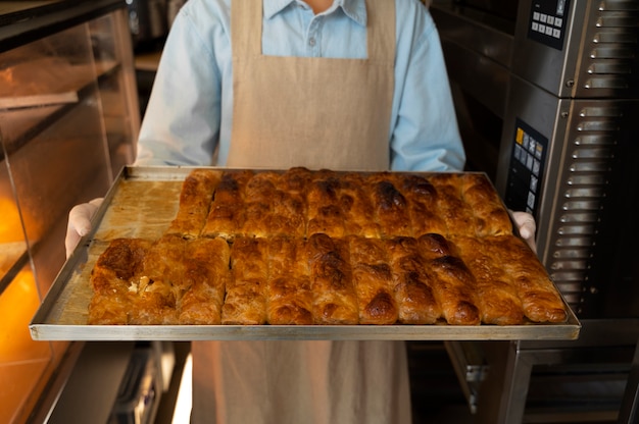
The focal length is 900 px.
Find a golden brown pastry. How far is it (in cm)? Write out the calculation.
Pixel: (450, 281)
Edges: (430, 234), (470, 324)
Apparent size = sqrt((470 - 430)^2 + (324 - 234)^2) = 98 px
Physical size ≈ 12.1 cm
Distance = focal length * physical size / apparent size = 900 * 12.1 / 98 = 111.1 cm
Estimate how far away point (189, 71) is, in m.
1.366
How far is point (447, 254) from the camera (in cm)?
115.6
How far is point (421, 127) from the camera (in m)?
1.424
